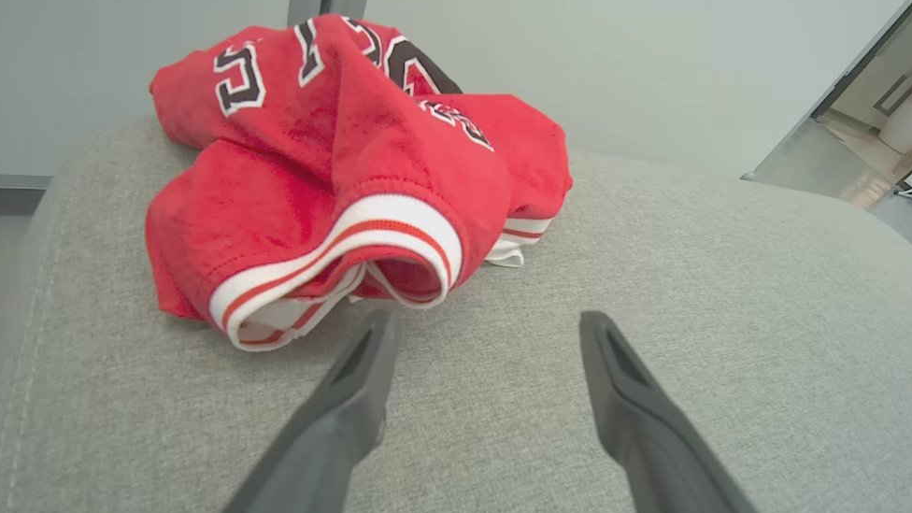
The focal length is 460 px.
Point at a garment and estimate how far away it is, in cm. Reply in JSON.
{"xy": [371, 180], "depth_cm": 14.0}
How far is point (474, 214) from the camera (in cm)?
15.6
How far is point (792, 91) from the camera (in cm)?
89.8
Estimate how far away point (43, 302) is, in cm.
19.3
